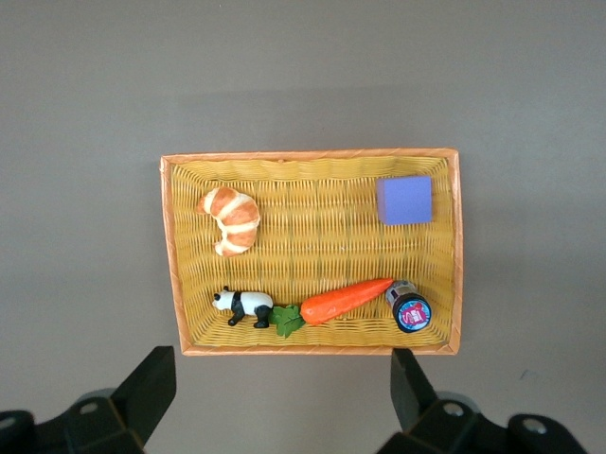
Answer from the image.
Q: Report the depth value at the point at [346, 422].
A: about 599 millimetres
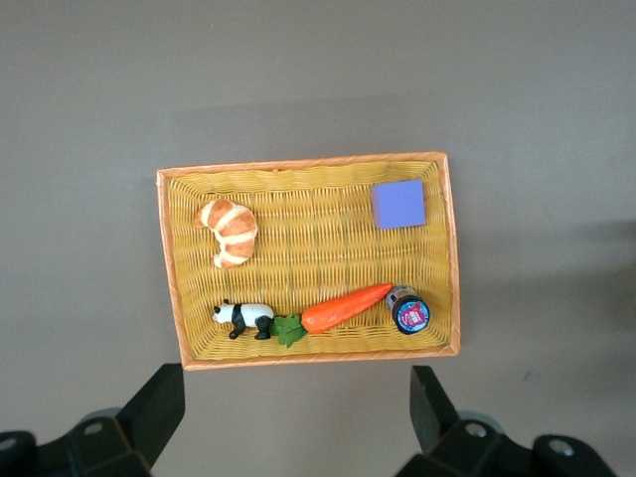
Q: Report the depth value at the point at [298, 205].
A: about 579 millimetres
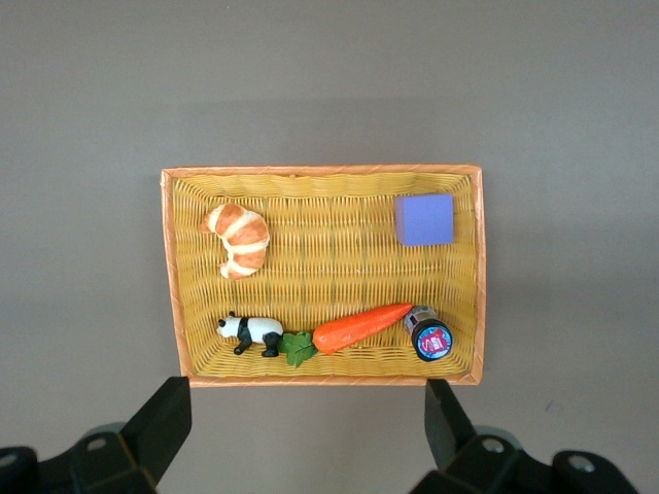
Q: Report the depth value at the point at [181, 387].
A: about 142 millimetres
